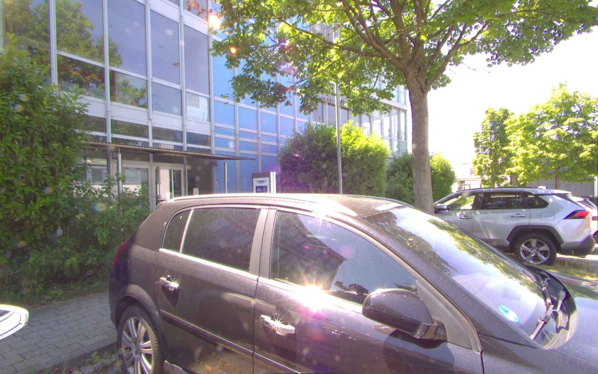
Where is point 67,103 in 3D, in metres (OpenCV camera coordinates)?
(-3.57, -1.31, 4.70)

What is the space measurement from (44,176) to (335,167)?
318 inches

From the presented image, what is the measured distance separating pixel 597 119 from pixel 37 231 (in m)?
27.0

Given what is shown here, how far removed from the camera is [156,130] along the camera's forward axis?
33.8 feet

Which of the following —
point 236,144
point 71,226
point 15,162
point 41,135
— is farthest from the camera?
point 236,144

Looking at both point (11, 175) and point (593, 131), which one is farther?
point (593, 131)

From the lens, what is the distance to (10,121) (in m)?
3.73

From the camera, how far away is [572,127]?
18.7 metres

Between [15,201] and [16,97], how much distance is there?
4.54 feet

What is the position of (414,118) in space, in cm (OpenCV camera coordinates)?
(196, -121, 520)

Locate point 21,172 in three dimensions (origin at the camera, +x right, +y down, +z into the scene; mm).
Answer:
(-3584, -247, 3951)

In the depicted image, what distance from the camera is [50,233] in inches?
184

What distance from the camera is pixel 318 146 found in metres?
11.0

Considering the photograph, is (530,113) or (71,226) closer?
(71,226)

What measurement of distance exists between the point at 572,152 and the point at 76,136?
25017mm

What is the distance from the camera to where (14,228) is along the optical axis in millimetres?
4306

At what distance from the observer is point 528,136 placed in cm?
2062

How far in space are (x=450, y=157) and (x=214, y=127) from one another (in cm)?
1312

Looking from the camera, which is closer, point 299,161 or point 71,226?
point 71,226

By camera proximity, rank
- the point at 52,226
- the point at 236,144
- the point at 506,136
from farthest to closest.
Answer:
the point at 506,136, the point at 236,144, the point at 52,226

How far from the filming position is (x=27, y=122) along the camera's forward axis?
3870 millimetres

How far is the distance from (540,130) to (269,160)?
61.1 ft

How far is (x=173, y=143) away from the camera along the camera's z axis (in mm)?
10231
